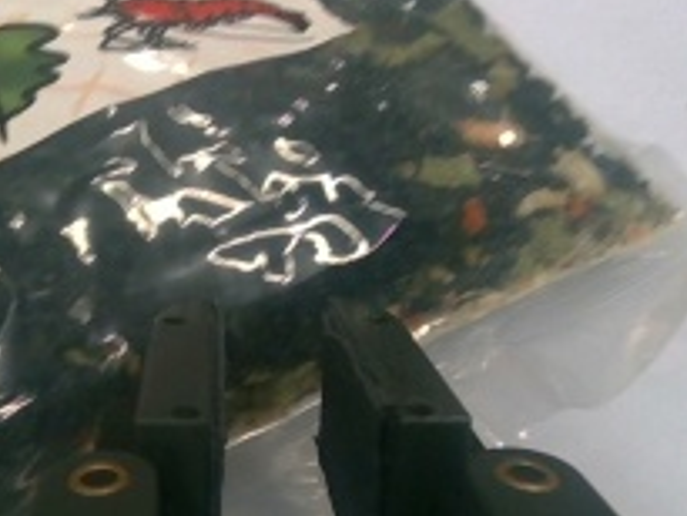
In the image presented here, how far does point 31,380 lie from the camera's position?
100 millimetres

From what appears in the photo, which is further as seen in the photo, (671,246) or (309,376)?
(671,246)

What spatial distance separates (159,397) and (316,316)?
51mm

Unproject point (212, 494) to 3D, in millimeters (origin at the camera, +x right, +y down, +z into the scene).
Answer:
(-13, 23, 69)

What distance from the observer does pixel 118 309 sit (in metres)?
0.107

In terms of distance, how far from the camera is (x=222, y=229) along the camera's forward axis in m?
0.118

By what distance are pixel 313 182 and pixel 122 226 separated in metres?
0.034

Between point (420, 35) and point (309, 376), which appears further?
point (420, 35)

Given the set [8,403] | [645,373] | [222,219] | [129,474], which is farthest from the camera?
[645,373]

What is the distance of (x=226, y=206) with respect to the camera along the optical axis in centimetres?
12.0

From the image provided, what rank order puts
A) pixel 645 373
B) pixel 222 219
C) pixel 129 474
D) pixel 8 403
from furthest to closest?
pixel 645 373 → pixel 222 219 → pixel 8 403 → pixel 129 474

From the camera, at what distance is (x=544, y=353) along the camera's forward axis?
0.145 metres

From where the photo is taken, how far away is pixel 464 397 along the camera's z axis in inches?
5.36

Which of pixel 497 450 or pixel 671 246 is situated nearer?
pixel 497 450

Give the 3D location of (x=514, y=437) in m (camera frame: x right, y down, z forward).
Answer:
(0.029, 0.032, 0.134)

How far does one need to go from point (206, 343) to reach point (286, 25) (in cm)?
8.7

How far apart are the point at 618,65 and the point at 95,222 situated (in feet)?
0.454

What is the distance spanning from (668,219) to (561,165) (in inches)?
0.92

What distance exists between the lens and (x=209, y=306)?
0.104m

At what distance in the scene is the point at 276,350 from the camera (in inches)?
4.19

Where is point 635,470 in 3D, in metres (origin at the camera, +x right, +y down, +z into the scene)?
(0.049, 0.037, 0.133)

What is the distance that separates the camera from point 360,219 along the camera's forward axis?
5.01 inches

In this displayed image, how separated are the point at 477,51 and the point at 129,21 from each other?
0.070 meters
